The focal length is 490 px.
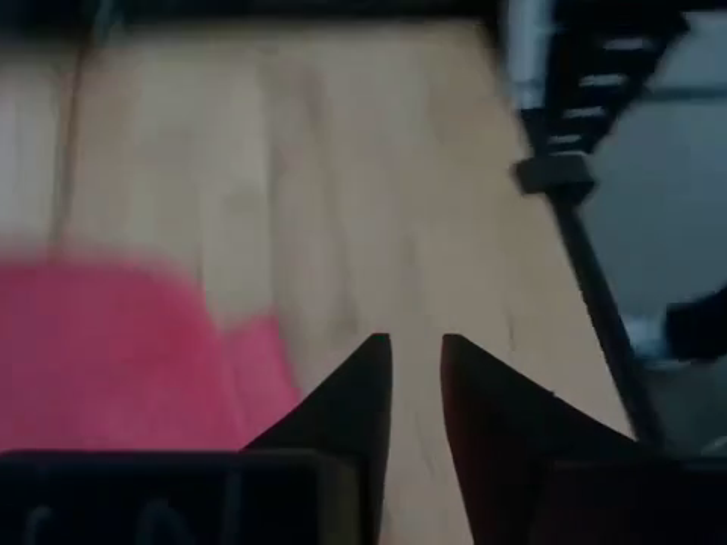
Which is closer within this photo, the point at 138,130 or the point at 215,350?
the point at 215,350

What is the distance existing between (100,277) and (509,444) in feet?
0.990

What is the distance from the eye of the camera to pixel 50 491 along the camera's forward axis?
0.114 ft

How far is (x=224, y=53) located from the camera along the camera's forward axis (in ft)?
1.338

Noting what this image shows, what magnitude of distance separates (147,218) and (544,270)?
10.67 inches

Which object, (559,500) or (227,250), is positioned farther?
(227,250)

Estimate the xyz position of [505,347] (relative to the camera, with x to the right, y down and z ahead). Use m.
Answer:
(0.090, 0.048, 0.308)

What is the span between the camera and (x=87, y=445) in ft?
0.848

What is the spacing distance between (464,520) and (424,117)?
0.953 feet

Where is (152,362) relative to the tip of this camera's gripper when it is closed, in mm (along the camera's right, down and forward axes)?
(-135, 31, 175)

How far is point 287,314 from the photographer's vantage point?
1.004 feet

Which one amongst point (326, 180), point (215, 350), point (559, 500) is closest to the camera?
point (559, 500)

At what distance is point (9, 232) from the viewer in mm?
316

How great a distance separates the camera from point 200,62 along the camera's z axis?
40.0 cm

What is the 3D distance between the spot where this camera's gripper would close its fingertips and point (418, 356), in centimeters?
19.5

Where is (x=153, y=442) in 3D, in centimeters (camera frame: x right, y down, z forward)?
(-11.2, 9.1, 26.3)

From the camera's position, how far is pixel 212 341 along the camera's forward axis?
0.293 meters

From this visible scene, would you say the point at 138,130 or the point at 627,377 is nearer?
the point at 627,377

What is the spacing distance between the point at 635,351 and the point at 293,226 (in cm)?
24.1

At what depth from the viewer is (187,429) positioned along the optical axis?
26.8 cm

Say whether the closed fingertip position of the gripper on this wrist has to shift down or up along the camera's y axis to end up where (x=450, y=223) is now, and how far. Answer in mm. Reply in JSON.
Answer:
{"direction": "up", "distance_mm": 55}

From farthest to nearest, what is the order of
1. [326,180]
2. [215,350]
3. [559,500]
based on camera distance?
[326,180] → [215,350] → [559,500]

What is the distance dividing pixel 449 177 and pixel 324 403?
31.7 centimetres

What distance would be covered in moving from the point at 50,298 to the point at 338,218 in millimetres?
184

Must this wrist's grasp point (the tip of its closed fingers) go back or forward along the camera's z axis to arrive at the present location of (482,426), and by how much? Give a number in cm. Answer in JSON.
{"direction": "back", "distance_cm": 3.2}

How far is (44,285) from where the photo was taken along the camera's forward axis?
0.988 feet

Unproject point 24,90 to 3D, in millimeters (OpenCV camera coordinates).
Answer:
(-252, -136, 372)
